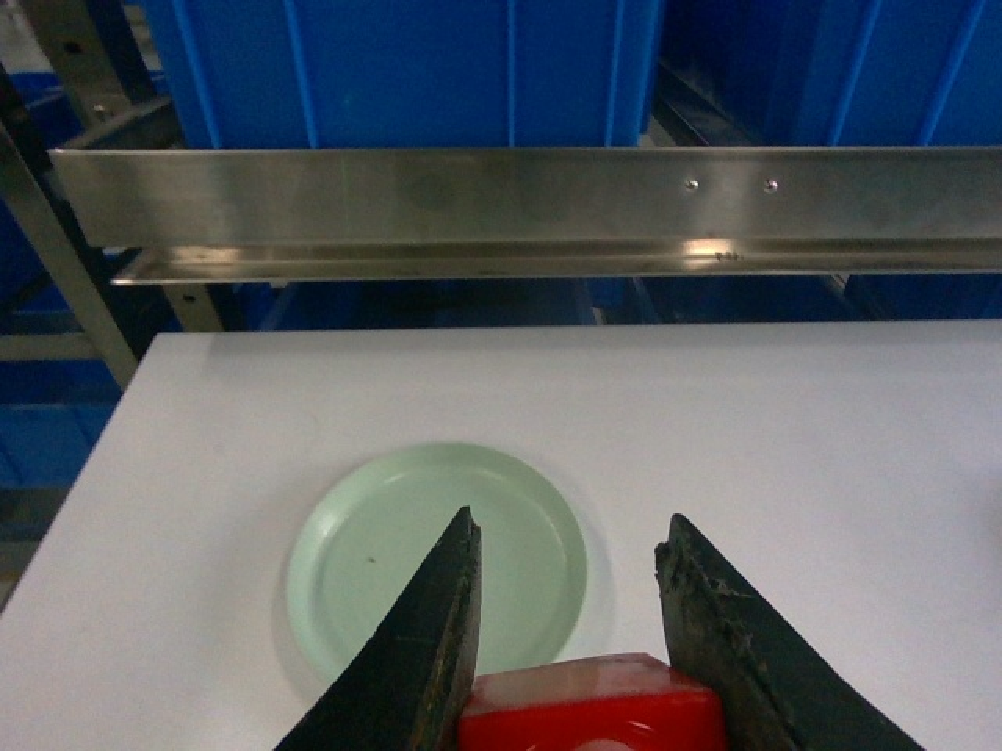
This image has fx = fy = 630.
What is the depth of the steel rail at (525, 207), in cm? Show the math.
True size ≈ 9.2 cm
Edges: (525, 149), (525, 278)
Size in pixels = 278 - 149 = 129 px
Depth = focal length × true size / size in pixels = 630 × 9.2 / 129 = 44.9 cm
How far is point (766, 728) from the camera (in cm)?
6.5
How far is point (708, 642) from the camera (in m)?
0.077
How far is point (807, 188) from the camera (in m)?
0.424
